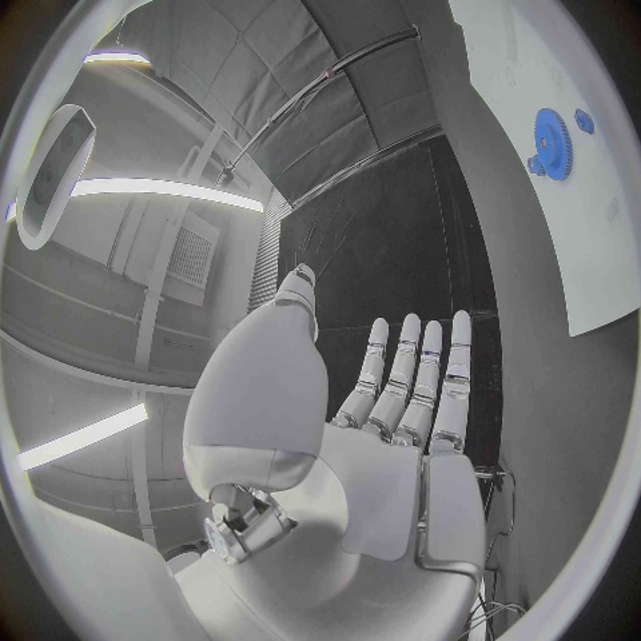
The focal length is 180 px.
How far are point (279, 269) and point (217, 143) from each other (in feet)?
6.880

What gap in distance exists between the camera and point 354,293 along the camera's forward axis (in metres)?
0.995

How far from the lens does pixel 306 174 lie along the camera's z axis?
3.917ft

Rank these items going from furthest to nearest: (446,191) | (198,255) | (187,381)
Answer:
(198,255) > (187,381) > (446,191)

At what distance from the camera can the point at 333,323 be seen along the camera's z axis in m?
1.075

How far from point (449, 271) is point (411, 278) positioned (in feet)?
0.586

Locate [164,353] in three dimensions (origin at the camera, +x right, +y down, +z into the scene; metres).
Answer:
(-1.675, 0.263, 1.482)

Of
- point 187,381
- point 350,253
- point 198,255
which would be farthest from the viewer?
point 198,255

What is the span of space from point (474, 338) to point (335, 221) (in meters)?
0.937

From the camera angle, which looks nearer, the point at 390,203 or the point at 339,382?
the point at 390,203

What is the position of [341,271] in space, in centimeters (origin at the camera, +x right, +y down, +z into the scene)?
(9.9, -23.6, 105.5)

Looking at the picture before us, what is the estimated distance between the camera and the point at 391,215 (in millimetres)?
856

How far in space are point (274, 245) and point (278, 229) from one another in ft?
0.430

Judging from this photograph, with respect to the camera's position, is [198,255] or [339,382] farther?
[198,255]

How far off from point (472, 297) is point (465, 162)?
44.7cm

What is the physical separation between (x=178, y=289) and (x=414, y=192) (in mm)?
2280

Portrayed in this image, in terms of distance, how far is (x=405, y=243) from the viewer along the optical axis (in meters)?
0.813

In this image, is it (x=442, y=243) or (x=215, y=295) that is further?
(x=215, y=295)

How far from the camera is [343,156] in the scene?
1028 millimetres

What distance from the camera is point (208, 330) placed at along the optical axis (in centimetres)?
184.9

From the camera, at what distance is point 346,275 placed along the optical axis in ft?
3.382

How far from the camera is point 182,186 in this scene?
43.24 inches

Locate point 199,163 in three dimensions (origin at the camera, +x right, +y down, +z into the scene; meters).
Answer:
(-1.638, -1.671, 1.725)
